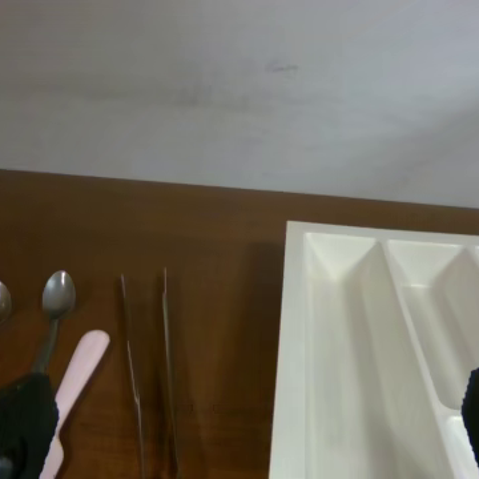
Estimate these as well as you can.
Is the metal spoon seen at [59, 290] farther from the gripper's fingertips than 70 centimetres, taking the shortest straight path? nope
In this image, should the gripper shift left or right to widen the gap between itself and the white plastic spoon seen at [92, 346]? right
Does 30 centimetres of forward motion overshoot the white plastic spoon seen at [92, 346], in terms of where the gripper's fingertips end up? yep
